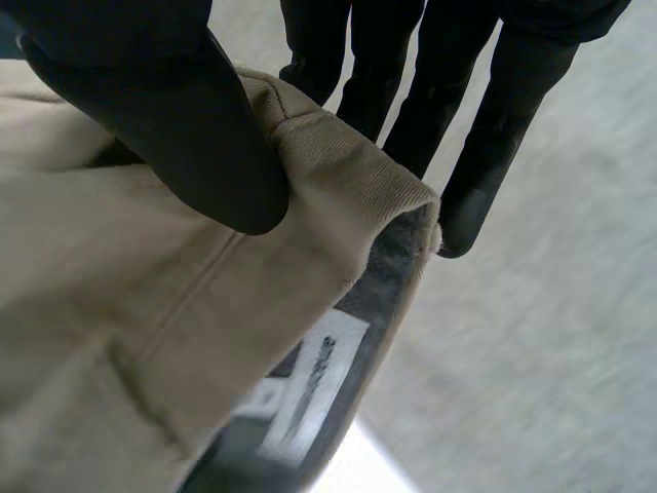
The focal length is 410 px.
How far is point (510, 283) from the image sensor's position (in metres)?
0.624

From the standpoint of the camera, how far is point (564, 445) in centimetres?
60.7

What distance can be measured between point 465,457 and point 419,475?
3.44 inches

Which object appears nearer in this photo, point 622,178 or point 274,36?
point 622,178

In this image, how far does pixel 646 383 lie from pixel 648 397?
0.021 m

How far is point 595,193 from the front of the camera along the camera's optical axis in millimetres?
565

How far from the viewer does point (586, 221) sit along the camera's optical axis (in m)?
0.575

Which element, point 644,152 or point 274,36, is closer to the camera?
point 644,152

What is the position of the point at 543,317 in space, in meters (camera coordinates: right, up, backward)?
(0.332, -0.113, -0.610)

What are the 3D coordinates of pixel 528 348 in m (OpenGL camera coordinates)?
(0.313, -0.163, -0.619)

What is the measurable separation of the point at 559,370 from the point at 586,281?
0.139 meters

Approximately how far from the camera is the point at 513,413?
2.072 feet

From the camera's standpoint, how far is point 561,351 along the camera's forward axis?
1.977 ft

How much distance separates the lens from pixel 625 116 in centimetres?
52.9

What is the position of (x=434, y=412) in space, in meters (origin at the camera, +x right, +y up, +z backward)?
(0.185, -0.286, -0.680)

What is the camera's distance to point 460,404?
2.174 feet

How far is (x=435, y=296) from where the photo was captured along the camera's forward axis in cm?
66.8

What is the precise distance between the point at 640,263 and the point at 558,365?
184mm

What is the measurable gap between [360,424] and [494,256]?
347 mm

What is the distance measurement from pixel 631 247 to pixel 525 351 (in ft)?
0.692
